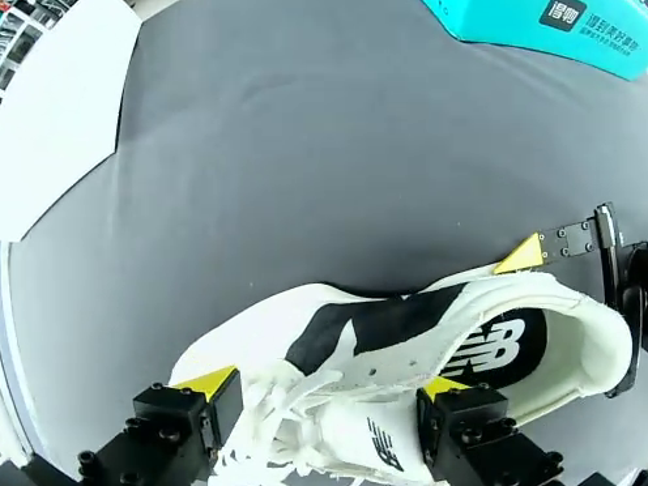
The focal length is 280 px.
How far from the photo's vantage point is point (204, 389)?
0.08m

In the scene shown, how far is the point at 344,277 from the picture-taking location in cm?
19.5

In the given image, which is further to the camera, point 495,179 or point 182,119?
point 182,119

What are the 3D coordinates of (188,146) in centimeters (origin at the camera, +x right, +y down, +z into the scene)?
(-12.6, -9.3, 22.7)

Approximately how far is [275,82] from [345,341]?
0.23 metres

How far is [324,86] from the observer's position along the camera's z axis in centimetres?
21.4

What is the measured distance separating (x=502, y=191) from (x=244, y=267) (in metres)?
0.21

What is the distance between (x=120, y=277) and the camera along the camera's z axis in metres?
0.23

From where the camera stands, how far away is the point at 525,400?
0.11 metres

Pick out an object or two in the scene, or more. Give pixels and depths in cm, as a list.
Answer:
- insole [507,344]: 13.6 cm

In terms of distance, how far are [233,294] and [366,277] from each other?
0.10 m

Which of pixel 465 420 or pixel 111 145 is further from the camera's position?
pixel 111 145

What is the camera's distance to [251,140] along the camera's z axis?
218 millimetres

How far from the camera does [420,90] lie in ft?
0.66

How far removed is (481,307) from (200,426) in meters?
0.12

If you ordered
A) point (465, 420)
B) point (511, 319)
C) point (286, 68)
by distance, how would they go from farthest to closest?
point (286, 68)
point (511, 319)
point (465, 420)

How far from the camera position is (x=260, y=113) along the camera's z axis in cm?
22.0

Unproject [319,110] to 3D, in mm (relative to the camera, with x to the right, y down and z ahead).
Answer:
(-4, -111, 212)
